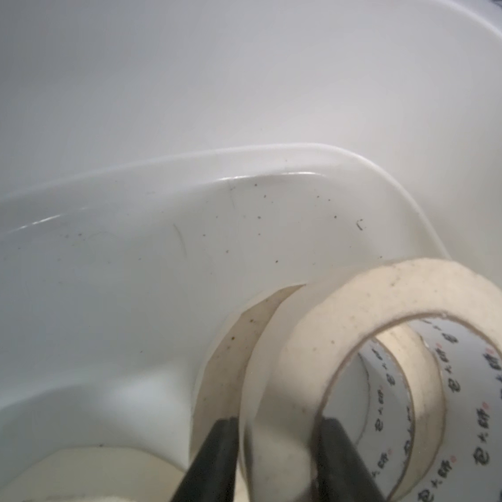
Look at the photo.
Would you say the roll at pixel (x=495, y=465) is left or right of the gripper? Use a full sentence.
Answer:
With respect to the fingers, the roll at pixel (x=495, y=465) is located on the right.
